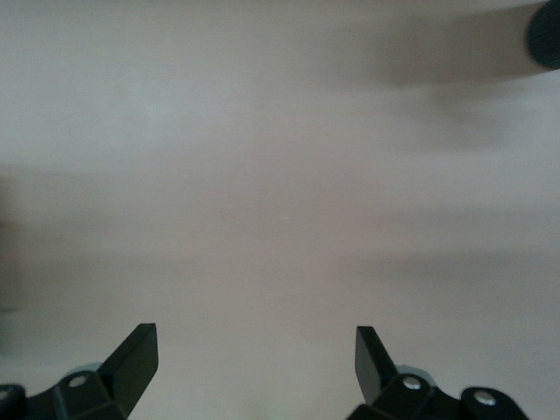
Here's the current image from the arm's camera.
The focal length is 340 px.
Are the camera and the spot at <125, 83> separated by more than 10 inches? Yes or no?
Yes.
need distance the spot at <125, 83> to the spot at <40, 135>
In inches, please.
About 7.0 inches.
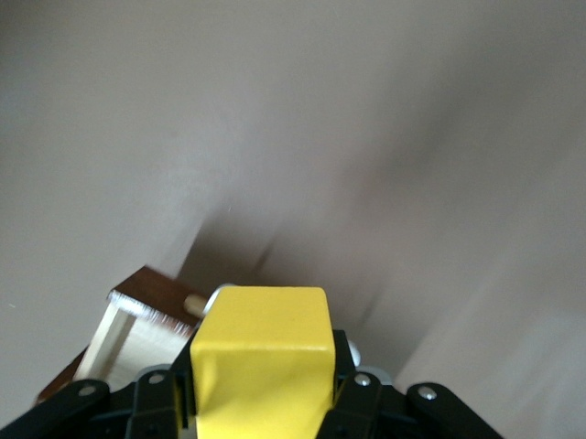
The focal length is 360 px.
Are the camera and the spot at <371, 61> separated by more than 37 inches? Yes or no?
No.
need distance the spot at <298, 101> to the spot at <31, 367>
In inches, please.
About 22.2 inches.
